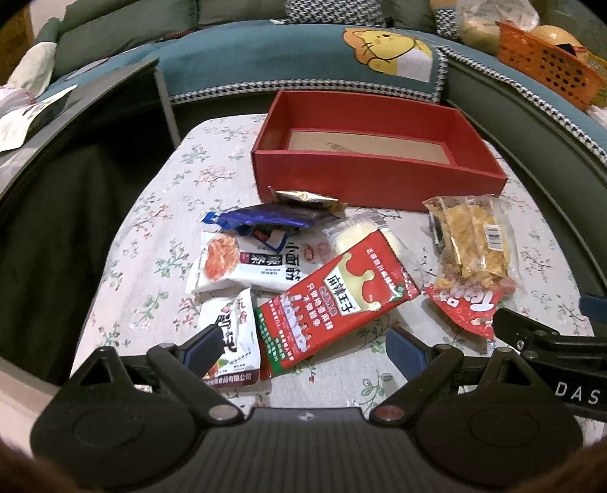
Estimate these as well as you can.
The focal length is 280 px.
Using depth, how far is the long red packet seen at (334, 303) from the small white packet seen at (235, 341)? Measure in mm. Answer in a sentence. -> The distance from the long red packet seen at (334, 303) to the small white packet seen at (235, 341) is 79 millimetres.
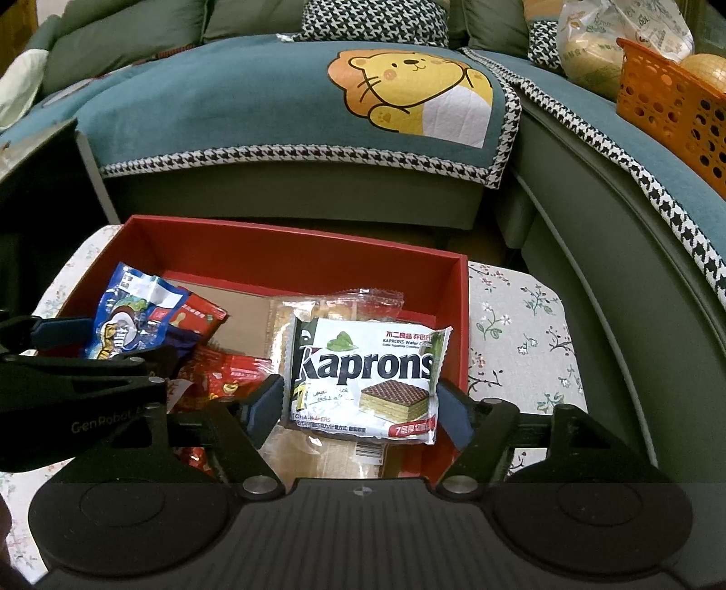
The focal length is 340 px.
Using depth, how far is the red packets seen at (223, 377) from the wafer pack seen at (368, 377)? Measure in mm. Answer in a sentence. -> The distance from the red packets seen at (223, 377) to the wafer pack seen at (368, 377) is 106 millimetres.
